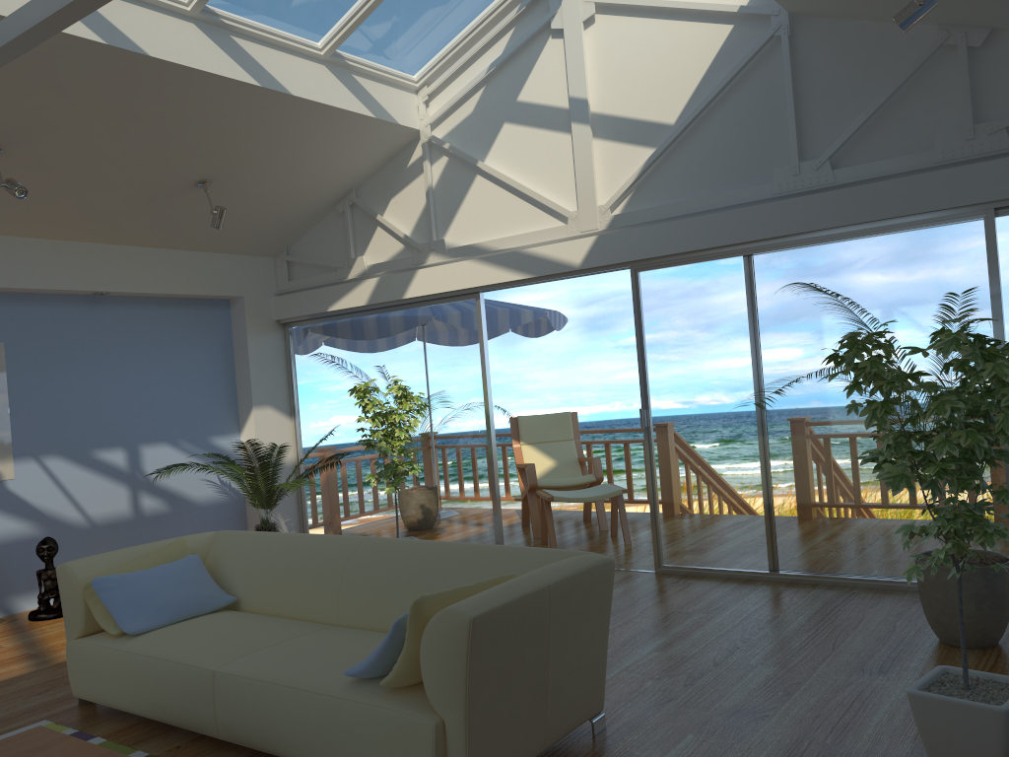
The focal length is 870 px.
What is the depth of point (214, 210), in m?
6.111
